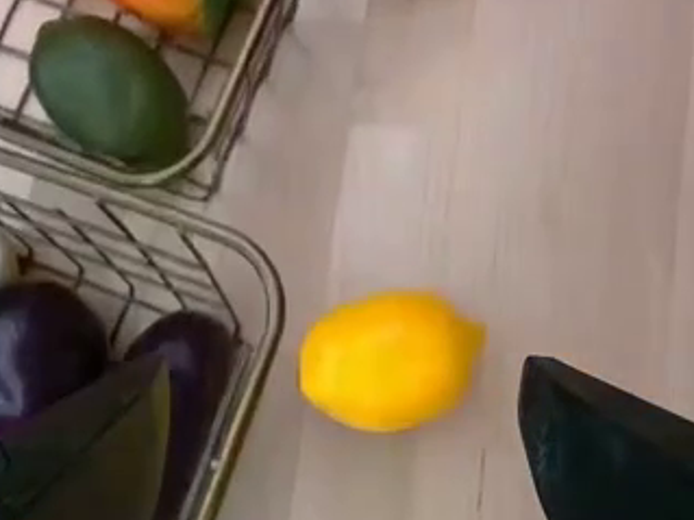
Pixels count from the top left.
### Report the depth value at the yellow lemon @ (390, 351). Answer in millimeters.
250 millimeters

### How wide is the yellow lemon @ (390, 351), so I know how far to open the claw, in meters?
0.063 meters

